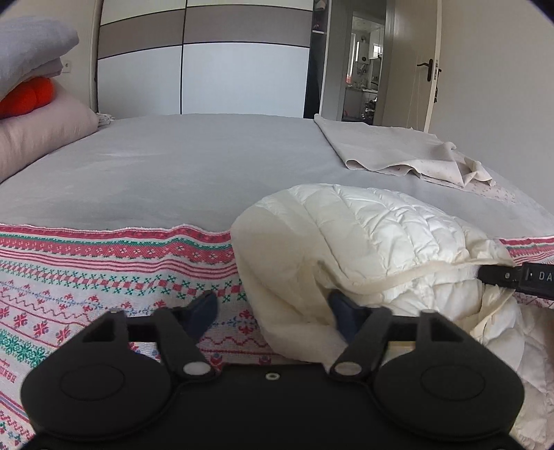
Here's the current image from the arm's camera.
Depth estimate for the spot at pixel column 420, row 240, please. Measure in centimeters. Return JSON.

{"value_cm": 17.0}

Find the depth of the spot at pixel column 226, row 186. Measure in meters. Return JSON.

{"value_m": 0.336}

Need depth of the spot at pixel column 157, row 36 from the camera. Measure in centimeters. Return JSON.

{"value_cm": 126.3}

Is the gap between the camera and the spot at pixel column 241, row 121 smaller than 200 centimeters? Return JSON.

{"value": true}

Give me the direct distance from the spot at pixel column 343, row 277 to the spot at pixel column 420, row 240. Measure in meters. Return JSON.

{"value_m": 0.075}

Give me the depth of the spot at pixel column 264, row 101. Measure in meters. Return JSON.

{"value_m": 1.590}

